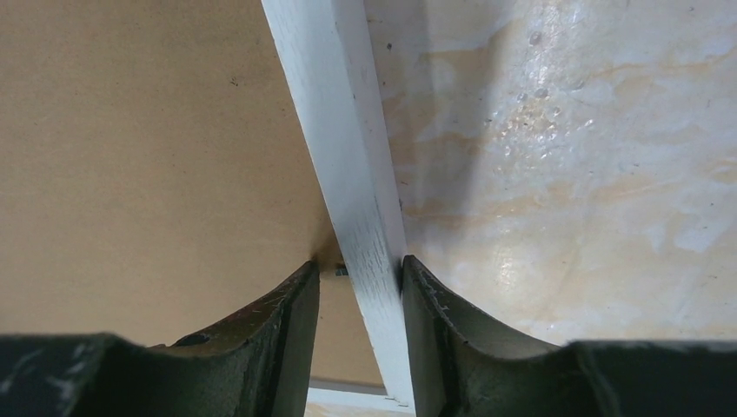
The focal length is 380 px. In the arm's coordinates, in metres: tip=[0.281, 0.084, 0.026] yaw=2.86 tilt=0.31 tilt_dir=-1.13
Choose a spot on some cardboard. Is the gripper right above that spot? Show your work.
Cardboard: pixel (148, 148)
Spot straight below the gripper: (358, 262)
Gap right in the image: about -0.080 m
Gap up in the image: about 0.040 m
Image right, in the arm's axes = (cos(yaw), sin(yaw)) = (cos(2.86), sin(2.86)) = (-0.961, 0.278)
Image up, in the arm's axes = (-sin(yaw), cos(yaw)) = (-0.278, -0.961)
Move = gap right * image right + gap up * image up = -0.080 * (-0.961, 0.278) + 0.040 * (-0.278, -0.961) = (0.066, -0.061) m
Target = tip + move = (0.281, 0.084) + (0.066, -0.061) = (0.347, 0.023) m
Length of the move = sqrt(0.066^2 + (-0.061)^2) = 0.090 m
Lined up (within 0.02 m)? 0.090 >= 0.02, so no
